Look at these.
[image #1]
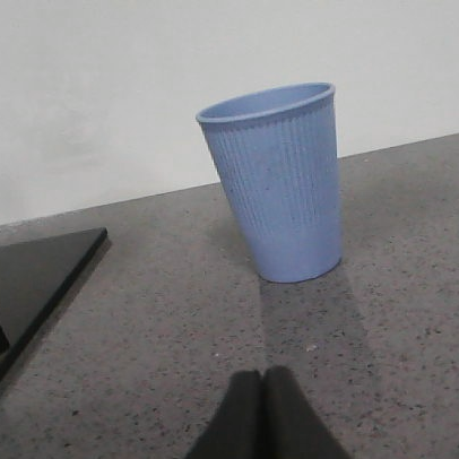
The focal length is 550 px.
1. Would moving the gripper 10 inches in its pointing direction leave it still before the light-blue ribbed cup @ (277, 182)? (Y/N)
N
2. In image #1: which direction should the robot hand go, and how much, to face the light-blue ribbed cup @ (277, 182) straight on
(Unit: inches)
0.3 inches right; 0.2 inches up
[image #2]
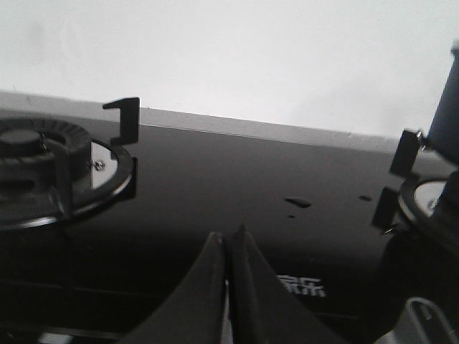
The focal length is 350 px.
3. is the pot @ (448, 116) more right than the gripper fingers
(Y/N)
Y
